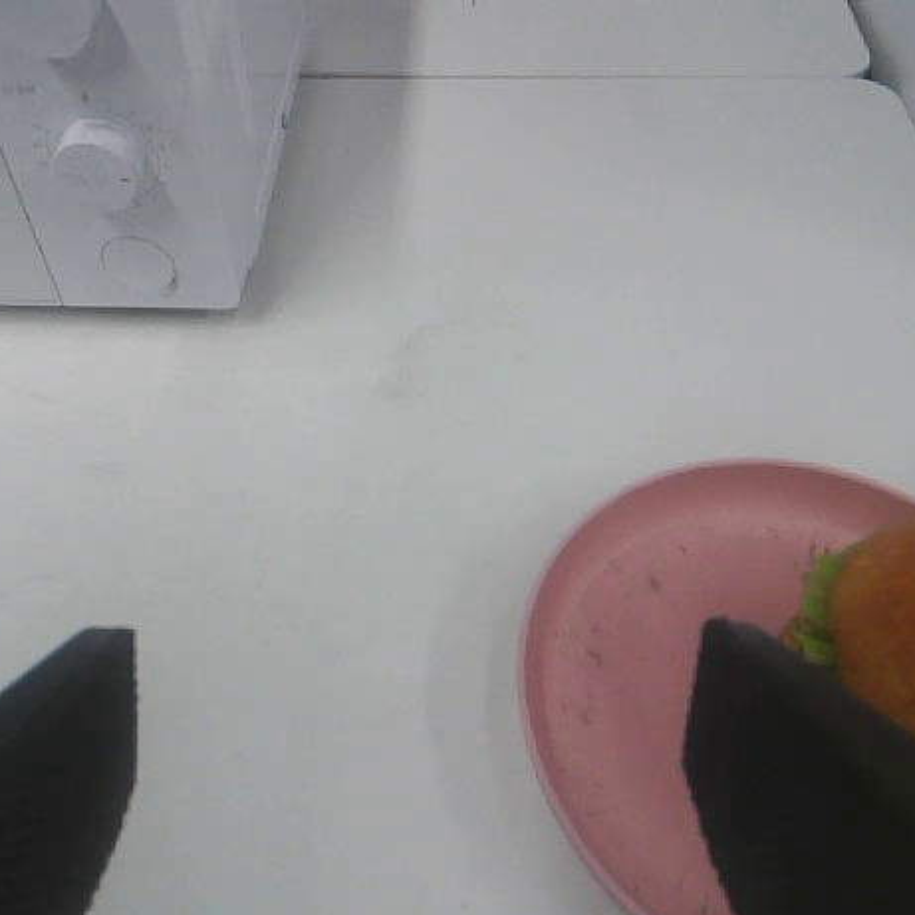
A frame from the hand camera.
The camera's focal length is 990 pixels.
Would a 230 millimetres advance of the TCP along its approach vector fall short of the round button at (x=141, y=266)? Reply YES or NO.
YES
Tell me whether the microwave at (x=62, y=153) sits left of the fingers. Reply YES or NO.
YES
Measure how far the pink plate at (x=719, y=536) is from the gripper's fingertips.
33.5 centimetres
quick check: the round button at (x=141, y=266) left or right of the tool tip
left
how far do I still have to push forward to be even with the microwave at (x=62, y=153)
33.7 centimetres
